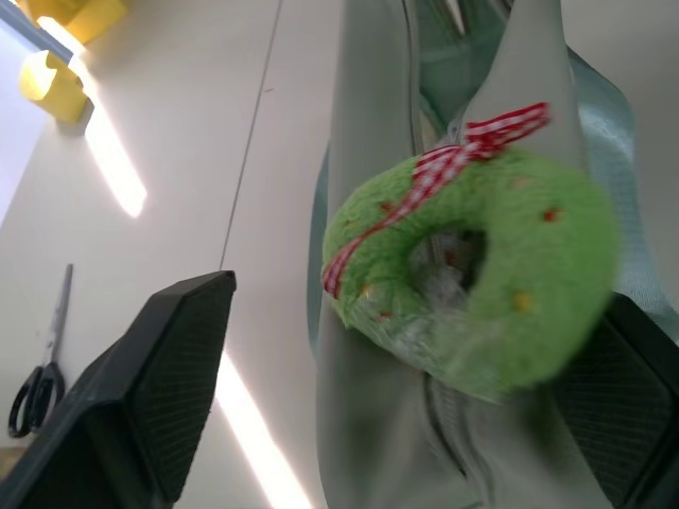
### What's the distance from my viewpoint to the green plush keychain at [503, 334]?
6.8 cm

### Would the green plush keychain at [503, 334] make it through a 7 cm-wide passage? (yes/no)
Yes

